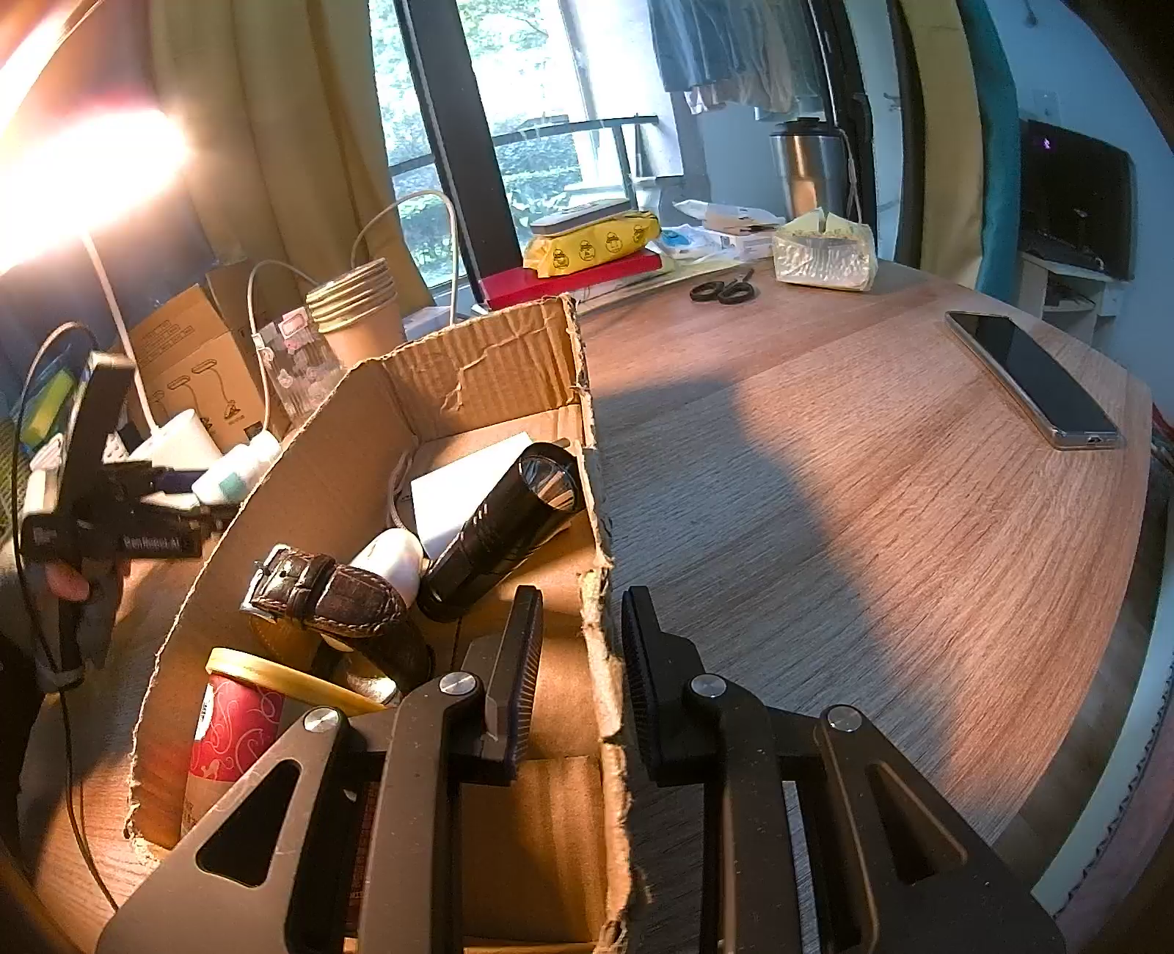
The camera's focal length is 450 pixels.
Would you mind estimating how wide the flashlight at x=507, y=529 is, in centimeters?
2 cm
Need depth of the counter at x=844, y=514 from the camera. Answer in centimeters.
16 cm
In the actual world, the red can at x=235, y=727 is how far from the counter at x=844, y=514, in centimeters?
21 cm
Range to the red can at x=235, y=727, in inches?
3 in
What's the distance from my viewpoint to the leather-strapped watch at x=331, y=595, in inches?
4 in
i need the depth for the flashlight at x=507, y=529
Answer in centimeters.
12 cm
